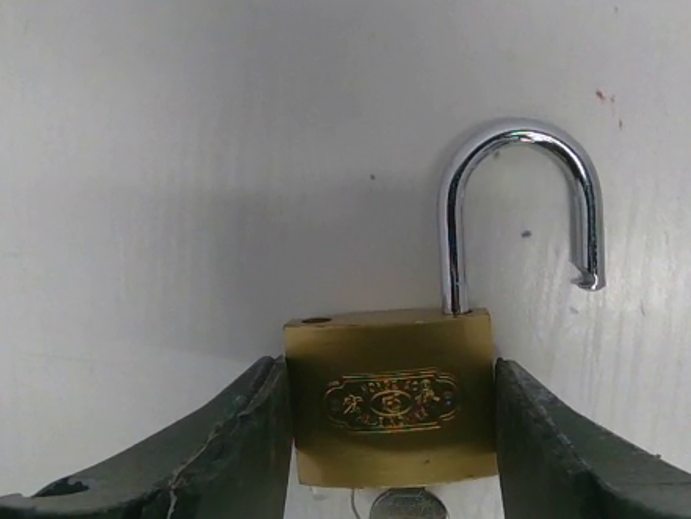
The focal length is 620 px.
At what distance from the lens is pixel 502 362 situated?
13.8 centimetres

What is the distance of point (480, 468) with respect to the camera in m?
0.137

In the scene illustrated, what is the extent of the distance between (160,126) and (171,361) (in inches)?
2.30

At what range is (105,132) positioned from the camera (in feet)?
0.513

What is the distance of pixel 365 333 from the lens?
0.450 ft

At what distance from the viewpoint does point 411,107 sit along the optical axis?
5.74 inches

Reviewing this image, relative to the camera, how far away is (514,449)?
0.123 m

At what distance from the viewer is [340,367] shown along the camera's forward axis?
138 millimetres

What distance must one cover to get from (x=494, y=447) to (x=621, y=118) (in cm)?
8.2

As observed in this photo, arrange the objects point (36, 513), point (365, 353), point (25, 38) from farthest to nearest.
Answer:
1. point (25, 38)
2. point (365, 353)
3. point (36, 513)

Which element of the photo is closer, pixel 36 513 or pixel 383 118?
pixel 36 513

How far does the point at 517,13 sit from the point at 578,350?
0.081 metres

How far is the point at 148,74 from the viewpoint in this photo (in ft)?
0.504

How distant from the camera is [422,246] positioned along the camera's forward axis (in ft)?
0.487

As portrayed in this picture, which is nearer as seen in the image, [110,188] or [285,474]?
[285,474]

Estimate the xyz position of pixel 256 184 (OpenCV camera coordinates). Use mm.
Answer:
(-21, -18, 153)

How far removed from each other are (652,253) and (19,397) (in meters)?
0.166

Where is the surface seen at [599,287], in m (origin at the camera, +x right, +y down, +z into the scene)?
(0.061, 0.007, 0.144)

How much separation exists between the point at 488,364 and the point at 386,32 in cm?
8.0

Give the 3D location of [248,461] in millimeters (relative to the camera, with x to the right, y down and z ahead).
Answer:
(-17, 35, 104)

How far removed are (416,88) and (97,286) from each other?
9.3 centimetres

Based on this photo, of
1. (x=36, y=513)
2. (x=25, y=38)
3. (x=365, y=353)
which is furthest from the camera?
(x=25, y=38)
